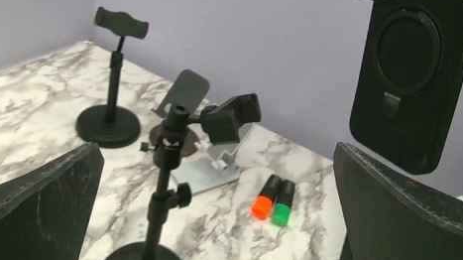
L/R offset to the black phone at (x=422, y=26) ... right by 11.9 centimeters
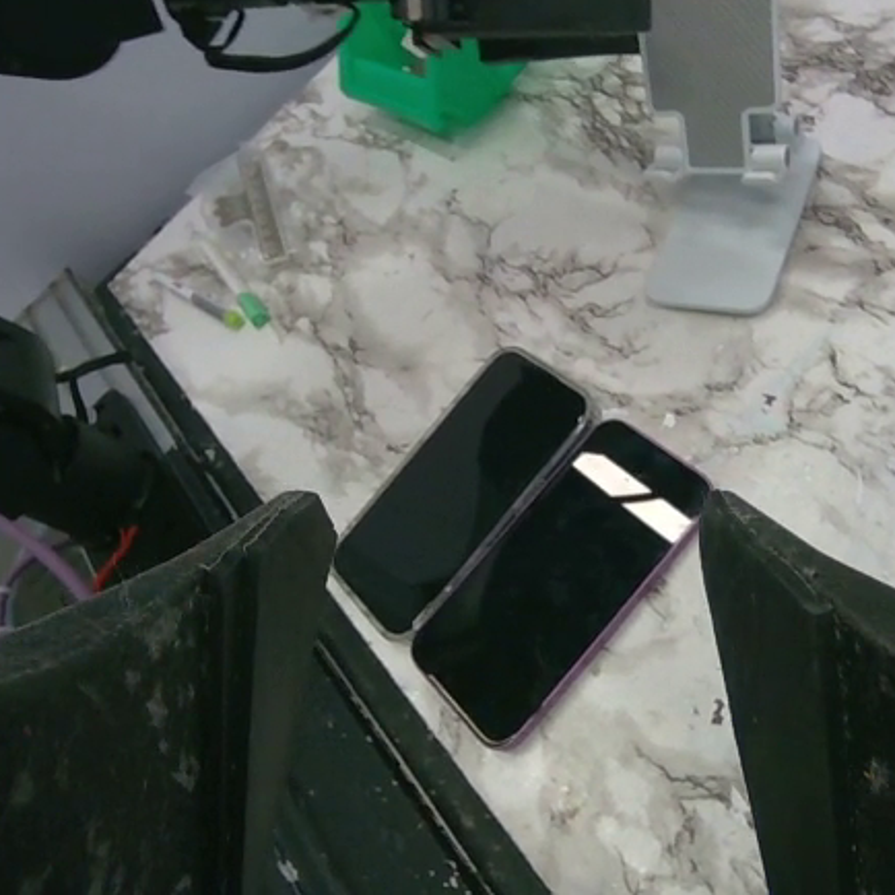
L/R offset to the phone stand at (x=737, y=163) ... right by 9.9 centimeters
